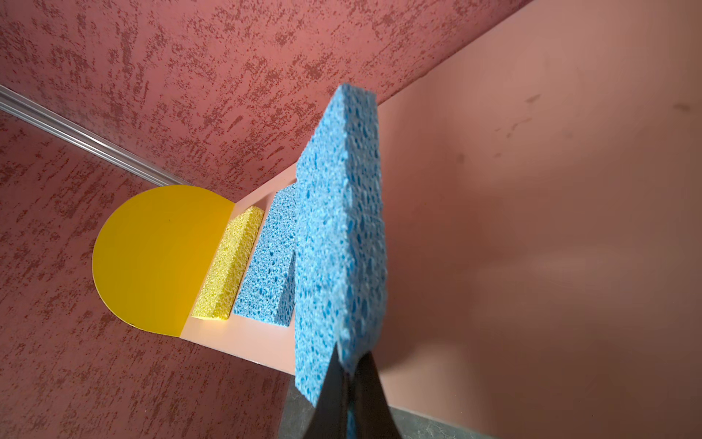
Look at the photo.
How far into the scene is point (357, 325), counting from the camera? About 7.8cm.
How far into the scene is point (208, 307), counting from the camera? About 26.0cm.
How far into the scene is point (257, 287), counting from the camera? About 20.5cm.
